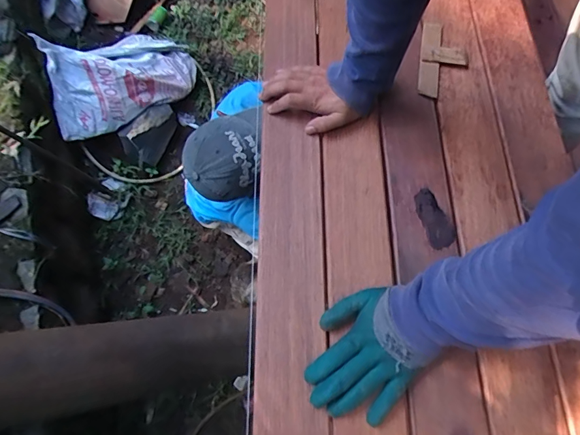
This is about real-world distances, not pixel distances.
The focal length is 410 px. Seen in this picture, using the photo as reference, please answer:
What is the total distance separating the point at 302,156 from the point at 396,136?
14.9 cm

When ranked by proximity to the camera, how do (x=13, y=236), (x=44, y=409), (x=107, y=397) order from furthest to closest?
1. (x=13, y=236)
2. (x=107, y=397)
3. (x=44, y=409)

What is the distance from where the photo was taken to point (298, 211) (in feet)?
1.877

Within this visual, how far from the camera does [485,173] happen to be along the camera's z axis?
1.955 feet

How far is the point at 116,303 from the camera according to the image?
1553 mm

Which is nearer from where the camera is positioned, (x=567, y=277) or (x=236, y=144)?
(x=567, y=277)

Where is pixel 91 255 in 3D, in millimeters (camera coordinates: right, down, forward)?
(-751, 144, 1535)

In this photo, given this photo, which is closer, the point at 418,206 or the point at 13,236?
the point at 418,206

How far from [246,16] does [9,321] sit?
5.672 ft

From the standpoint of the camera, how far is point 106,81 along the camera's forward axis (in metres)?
1.582

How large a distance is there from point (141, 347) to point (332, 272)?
2.476 feet

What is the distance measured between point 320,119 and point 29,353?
2.779 ft

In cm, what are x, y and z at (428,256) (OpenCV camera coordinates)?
(18.8, 5.3, 55.0)

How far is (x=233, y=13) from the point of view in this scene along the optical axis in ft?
6.880

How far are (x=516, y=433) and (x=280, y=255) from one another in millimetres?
348

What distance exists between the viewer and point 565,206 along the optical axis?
249mm

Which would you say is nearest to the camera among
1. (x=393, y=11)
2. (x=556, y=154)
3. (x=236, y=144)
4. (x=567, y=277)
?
(x=567, y=277)

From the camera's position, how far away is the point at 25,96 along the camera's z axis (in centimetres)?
137.9

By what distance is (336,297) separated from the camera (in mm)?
528

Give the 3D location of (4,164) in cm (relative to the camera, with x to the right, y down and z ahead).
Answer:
(-85.6, -15.8, 122.0)

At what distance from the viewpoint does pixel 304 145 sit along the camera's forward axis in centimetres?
61.1

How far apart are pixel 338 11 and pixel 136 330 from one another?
91.7cm

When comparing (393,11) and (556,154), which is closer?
(393,11)
